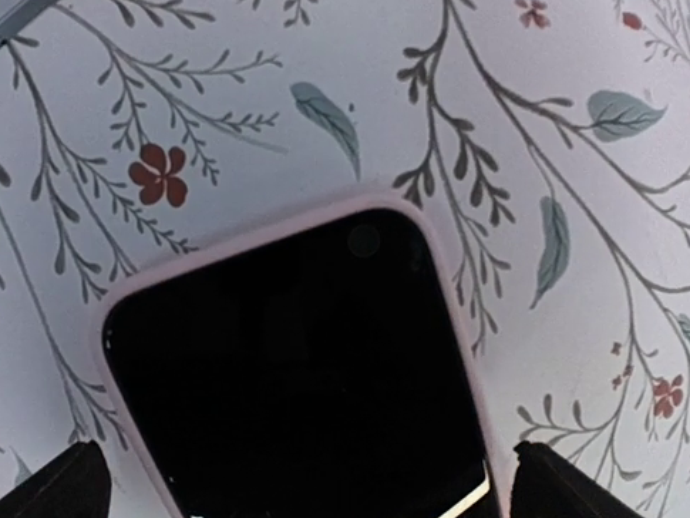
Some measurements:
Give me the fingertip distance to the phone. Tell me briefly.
2.3 cm, roughly.
